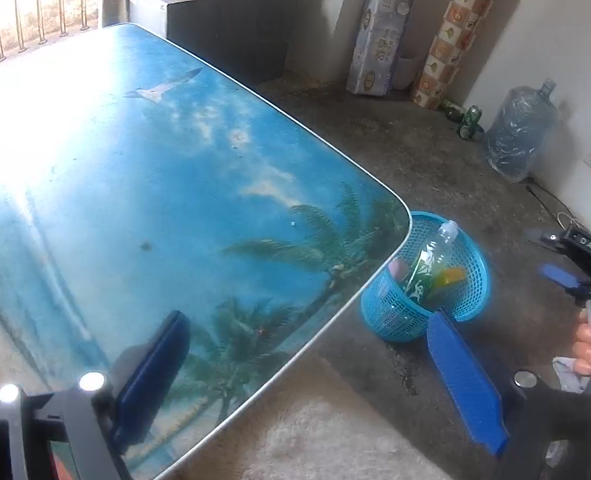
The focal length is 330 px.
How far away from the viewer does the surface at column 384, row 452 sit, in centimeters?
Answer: Somewhere near 18.7cm.
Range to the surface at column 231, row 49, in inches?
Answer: That's 39.5in.
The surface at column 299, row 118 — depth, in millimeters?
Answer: It's about 1139mm away.
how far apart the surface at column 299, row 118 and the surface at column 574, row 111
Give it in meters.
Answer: roughly 1.264m
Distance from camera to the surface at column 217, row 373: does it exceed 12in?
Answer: no
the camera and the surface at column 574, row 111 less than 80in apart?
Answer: yes
